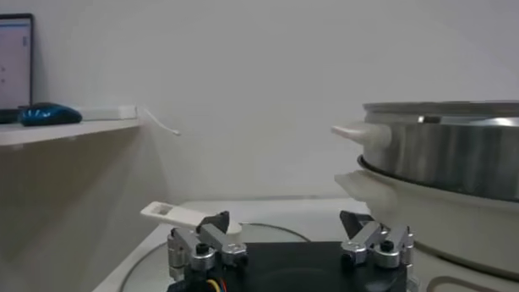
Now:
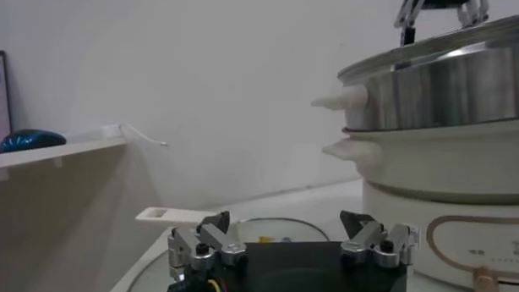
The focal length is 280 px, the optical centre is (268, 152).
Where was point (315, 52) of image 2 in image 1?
[341, 64]
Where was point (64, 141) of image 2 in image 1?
[80, 119]
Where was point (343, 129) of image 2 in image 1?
[359, 160]
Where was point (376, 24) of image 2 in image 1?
[408, 44]
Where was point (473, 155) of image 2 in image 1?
[489, 226]
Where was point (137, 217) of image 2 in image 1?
[142, 212]
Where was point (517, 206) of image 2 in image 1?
out of view
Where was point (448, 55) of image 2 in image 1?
[482, 122]
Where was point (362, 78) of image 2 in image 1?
[388, 119]
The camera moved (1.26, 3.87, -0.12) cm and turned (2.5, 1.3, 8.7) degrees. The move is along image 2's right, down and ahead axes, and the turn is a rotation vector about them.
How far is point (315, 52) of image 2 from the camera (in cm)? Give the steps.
Match in image 1: (341, 64)
Lens distortion: small
With the camera's turn undone = (341, 64) rotated by (-2.5, -1.3, -8.7) degrees = (320, 68)
Parallax in y = 68 - 52 = 16 px
Pixels from centre = 68 - 152 = -84 px
Depth = (focal length * move down - pixels from centre * move ahead) / parallax = (280 * 3.87 - (-84) * (-0.12)) / 16 = (1083.6 - 10.08) / 16 = 1073.52 / 16 = 67.1 cm
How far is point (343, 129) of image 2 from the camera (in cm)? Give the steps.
Match in image 1: (359, 160)
Lens distortion: small
With the camera's turn undone = (359, 160) rotated by (-2.5, -1.3, -8.7) degrees = (353, 159)
Parallax in y = 159 - 129 = 30 px
Pixels from centre = 159 - 152 = 7 px
Depth = (focal length * move down - pixels from centre * move ahead) / parallax = (280 * 3.87 - 7 * (-0.12)) / 30 = (1083.6 - (-0.84)) / 30 = 1084.44 / 30 = 36.1 cm
